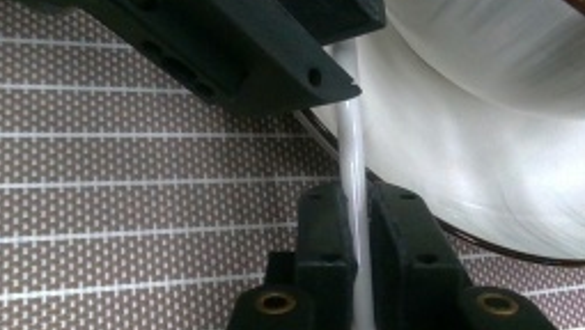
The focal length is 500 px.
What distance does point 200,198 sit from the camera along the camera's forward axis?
0.419 ft

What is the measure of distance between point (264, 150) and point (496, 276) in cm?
7.8

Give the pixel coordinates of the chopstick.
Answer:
[363,294]

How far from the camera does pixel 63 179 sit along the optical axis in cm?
12.0

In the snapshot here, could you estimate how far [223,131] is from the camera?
0.136m

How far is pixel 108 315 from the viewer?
11.2cm

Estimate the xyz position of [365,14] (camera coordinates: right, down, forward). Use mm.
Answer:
(14, -28, 94)

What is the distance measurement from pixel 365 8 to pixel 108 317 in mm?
86

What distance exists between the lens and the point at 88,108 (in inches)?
5.01

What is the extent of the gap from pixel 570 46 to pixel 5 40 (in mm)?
127

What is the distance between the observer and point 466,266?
5.62 inches

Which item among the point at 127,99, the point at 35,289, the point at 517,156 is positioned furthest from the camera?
the point at 517,156

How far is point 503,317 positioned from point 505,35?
0.195 feet

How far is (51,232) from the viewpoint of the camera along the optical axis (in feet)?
0.377

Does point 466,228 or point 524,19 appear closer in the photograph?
point 524,19

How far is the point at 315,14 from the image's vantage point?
0.321ft

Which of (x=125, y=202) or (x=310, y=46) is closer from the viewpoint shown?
(x=310, y=46)

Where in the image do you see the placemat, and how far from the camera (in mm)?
(28, 214), 115 mm

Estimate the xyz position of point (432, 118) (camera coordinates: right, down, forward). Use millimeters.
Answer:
(42, -14, 149)
